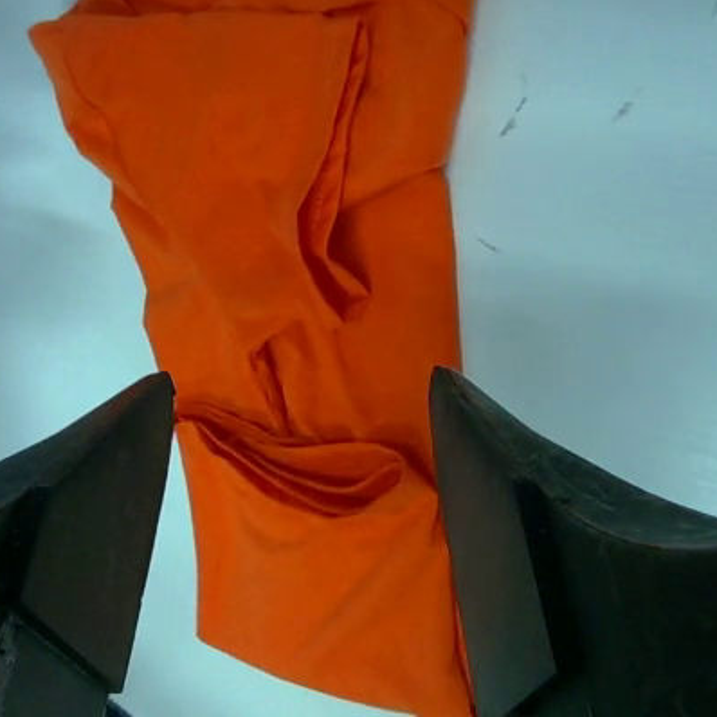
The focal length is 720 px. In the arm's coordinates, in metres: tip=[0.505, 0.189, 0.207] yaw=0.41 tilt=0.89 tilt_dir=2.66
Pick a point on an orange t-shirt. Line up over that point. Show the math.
Orange t-shirt: pixel (263, 114)
Where the gripper would land: (587, 256)
Offset right in the image ≈ -0.154 m
Offset up in the image ≈ 0.058 m
Image right, in the arm's axes = (cos(yaw), sin(yaw)) = (cos(0.41), sin(0.41)) = (0.917, 0.399)
Image up, in the arm's axes = (-sin(yaw), cos(yaw)) = (-0.399, 0.917)
Move = offset right × image right + offset up × image up = -0.154 × (0.917, 0.399) + 0.058 × (-0.399, 0.917) = (-0.164, -0.008) m
Target = tip + move = (0.505, 0.189) + (-0.164, -0.008) = (0.341, 0.181) m
Length of the move = √((-0.164)² + (-0.008)²) = 0.164 m
Lined up before moving (within 0.02 m)? 0.164 ≥ 0.02, so no
